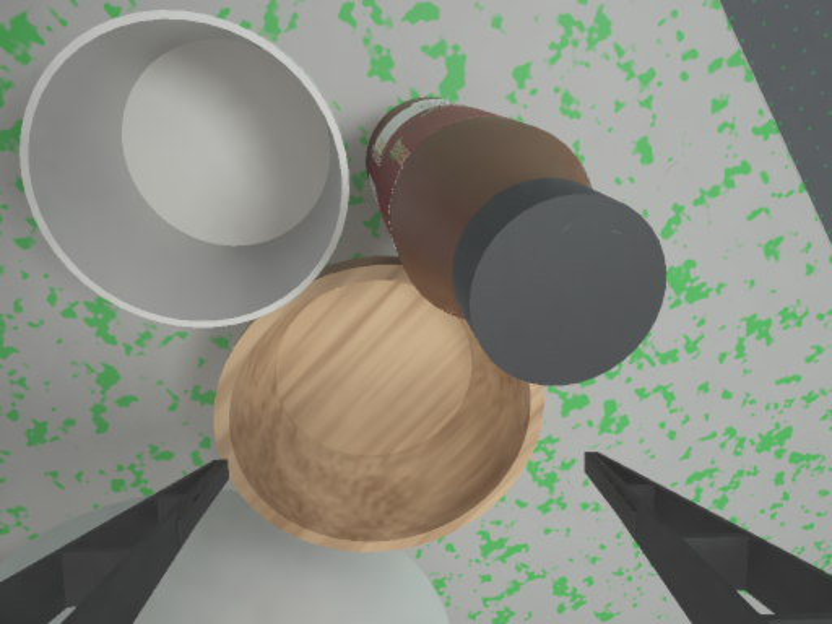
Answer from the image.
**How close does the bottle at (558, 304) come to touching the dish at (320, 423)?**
0.4cm

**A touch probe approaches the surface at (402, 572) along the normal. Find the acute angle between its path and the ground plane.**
3°

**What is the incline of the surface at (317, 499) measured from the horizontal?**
75°

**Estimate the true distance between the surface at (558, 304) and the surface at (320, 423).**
16.3cm

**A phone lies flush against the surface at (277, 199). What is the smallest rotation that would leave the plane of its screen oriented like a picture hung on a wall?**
90°

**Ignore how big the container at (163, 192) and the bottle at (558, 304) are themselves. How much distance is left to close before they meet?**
0.8cm

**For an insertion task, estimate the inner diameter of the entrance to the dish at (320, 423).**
9.8cm

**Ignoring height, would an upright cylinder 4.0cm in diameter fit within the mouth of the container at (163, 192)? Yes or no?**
yes

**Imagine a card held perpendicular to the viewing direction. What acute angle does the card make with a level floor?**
23°

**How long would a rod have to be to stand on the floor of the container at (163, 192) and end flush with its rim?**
6.2cm

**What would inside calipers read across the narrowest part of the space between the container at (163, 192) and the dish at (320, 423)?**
0.5cm

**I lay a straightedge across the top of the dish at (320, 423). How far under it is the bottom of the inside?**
3.5cm

